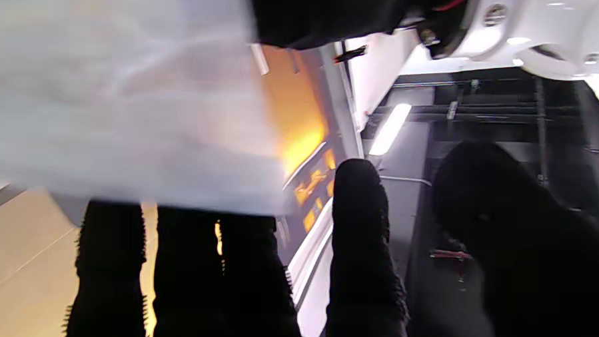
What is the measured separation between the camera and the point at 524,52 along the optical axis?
236mm

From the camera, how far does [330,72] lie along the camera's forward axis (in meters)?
1.183

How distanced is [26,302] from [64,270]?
0.188 ft

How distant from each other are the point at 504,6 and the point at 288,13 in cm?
11.8

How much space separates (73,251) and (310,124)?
0.743 meters

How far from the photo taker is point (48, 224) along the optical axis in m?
0.444

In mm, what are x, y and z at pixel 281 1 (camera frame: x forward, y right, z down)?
(177, -9, -78)

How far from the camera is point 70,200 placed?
18.56 inches

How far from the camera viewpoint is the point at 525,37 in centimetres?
22.3

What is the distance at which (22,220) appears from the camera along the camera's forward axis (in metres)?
0.419

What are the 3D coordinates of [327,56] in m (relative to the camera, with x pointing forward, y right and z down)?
(1.167, 0.082, -0.344)

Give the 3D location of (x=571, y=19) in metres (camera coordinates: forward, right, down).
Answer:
(0.215, 0.144, -0.079)

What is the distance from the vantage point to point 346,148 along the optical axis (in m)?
1.305

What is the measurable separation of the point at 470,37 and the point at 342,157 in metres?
1.058

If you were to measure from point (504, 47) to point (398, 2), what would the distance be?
0.075m

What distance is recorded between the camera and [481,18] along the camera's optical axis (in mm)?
212

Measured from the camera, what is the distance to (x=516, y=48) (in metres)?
0.230

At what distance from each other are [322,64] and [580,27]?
969 millimetres
